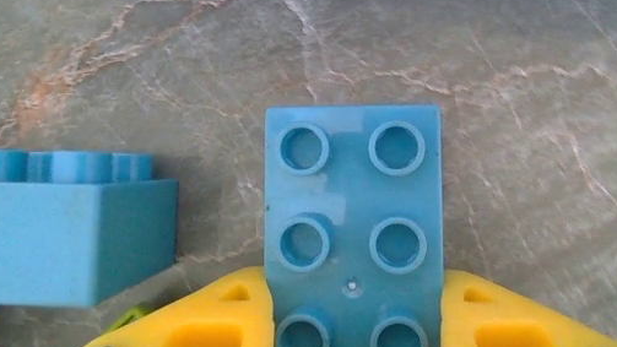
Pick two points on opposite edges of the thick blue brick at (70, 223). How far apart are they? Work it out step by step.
Real size ≈ 2.4 cm
Opposite edges: (70, 151), (70, 307)
Apparent size = 307 - 151 = 156 px
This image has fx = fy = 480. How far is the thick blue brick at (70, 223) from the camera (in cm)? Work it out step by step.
Depth = focal length × real size / apparent size = 480 × 2.4 / 156 = 7.4 cm
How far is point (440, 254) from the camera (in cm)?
8.3
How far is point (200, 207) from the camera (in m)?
0.106
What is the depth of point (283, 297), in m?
0.083
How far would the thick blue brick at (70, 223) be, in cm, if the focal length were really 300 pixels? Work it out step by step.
Depth = focal length × real size / apparent size = 300 × 2.4 / 156 = 4.6 cm
